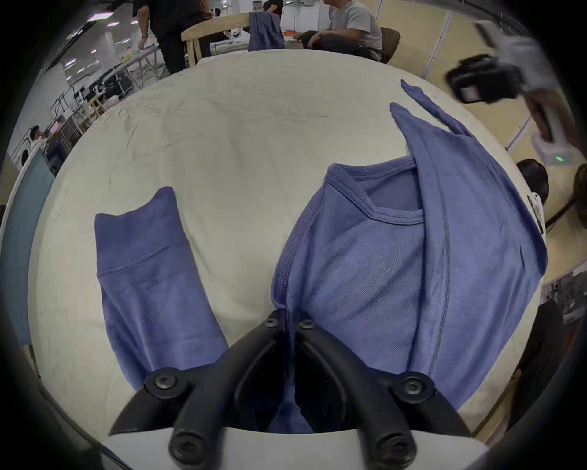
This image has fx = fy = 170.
Which is closest to the camera between the spot at pixel (274, 146) and the spot at pixel (293, 86)?
spot at pixel (274, 146)
Distance from camera: which is greater, the spot at pixel (259, 106) or the spot at pixel (164, 151)?
spot at pixel (259, 106)
need distance the spot at pixel (274, 146) to the spot at pixel (417, 146)
Report lengths in inches.
6.7
